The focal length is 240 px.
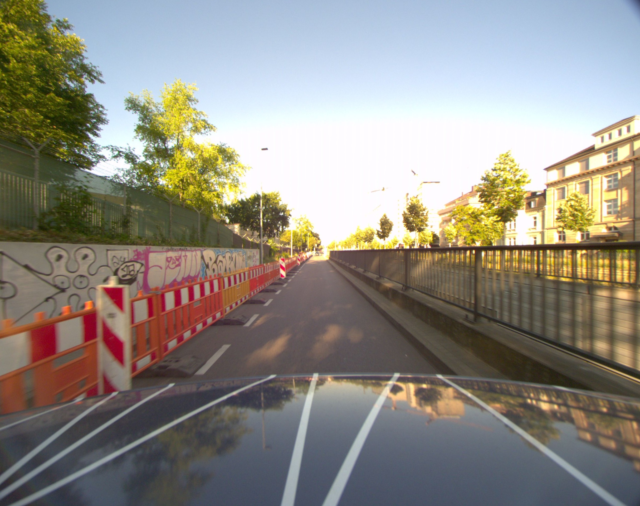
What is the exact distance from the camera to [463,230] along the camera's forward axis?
68826 mm

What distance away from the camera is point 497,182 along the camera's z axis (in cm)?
1187

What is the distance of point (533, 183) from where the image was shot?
10774mm

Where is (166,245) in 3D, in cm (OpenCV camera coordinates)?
(-649, -30, 998)

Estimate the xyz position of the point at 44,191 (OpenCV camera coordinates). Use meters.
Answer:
(-6.59, -1.46, 5.62)

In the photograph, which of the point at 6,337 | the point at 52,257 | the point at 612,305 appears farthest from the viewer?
the point at 612,305

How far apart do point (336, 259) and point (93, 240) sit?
2215 cm

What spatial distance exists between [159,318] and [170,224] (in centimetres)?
861

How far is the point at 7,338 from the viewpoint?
11.9 feet

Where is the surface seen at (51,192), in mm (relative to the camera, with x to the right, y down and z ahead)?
(-6563, -1474, 5742)

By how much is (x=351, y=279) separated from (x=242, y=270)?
717 cm

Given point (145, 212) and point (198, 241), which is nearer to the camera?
point (145, 212)

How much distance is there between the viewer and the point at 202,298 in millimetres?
4481

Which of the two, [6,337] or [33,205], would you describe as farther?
[33,205]

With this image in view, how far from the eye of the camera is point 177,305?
368cm

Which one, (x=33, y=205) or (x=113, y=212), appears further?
(x=113, y=212)

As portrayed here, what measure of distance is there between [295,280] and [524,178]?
1210cm

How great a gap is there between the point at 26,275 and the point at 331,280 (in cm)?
1086

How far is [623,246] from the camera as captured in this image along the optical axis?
1234 inches

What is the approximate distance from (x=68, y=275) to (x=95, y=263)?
60cm

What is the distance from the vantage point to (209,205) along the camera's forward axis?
3309 centimetres

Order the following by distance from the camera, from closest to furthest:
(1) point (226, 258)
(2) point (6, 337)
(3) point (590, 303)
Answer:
(2) point (6, 337), (3) point (590, 303), (1) point (226, 258)

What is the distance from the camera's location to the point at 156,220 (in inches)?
373
